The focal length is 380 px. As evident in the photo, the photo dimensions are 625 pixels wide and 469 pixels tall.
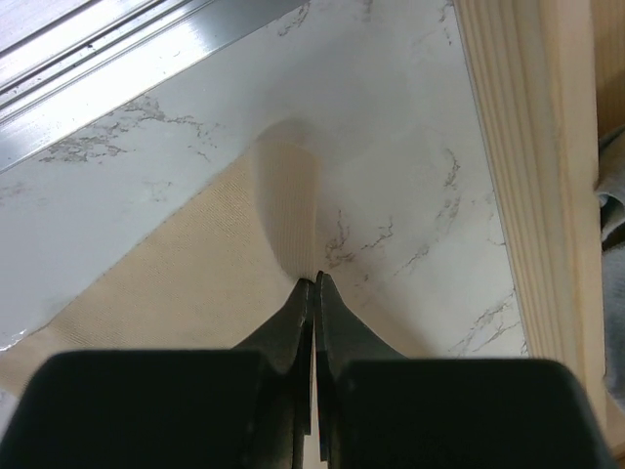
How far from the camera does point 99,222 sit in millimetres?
166

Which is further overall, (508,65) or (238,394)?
(508,65)

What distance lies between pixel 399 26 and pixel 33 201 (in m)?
0.166

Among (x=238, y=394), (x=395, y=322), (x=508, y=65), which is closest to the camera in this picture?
(x=238, y=394)

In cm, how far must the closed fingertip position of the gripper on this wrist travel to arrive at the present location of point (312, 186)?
5.0

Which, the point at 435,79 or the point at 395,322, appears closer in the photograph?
the point at 435,79

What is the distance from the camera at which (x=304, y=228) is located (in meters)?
0.184

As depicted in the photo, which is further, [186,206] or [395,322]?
[395,322]

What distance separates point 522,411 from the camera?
3.1cm

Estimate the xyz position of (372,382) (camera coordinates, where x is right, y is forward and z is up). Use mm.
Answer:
(5, 33, -13)

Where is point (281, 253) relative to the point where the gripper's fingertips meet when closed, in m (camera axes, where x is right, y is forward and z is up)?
(-0.016, 0.038, 0.010)

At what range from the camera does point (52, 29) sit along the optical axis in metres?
0.140

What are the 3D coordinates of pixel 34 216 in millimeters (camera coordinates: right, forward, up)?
(-119, 159, 8)

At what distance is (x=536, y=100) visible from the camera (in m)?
0.134

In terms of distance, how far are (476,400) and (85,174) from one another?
0.554ft

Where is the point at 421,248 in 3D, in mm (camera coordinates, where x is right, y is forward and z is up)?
(57, 210, -7)

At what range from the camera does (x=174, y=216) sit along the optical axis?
0.172 meters

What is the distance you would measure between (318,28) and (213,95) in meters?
0.049

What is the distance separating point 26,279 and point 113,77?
10.1 centimetres

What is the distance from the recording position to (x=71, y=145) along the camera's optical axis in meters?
0.149

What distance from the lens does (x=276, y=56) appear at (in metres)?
0.149

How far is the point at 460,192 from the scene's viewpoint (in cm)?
19.8

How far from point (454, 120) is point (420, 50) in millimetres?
37

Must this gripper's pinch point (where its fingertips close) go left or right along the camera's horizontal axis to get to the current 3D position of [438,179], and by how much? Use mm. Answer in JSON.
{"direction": "right", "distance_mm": 62}

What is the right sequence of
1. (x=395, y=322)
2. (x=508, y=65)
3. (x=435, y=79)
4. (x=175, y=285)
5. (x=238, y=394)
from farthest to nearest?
1. (x=395, y=322)
2. (x=175, y=285)
3. (x=435, y=79)
4. (x=508, y=65)
5. (x=238, y=394)

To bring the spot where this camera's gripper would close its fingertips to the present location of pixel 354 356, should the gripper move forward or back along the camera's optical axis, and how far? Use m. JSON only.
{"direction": "back", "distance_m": 0.074}

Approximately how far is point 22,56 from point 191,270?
0.350ft
